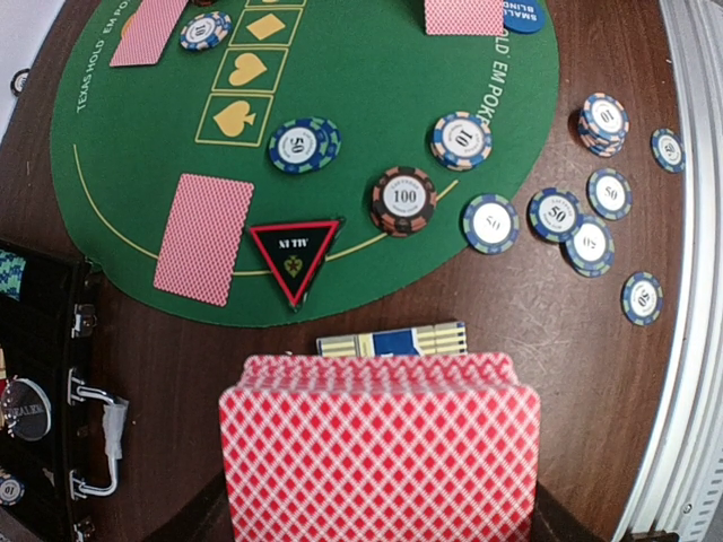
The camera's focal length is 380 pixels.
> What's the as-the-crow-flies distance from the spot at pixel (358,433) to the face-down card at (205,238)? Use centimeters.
About 22.6 cm
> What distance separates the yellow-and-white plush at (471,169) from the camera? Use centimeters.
Not in the image
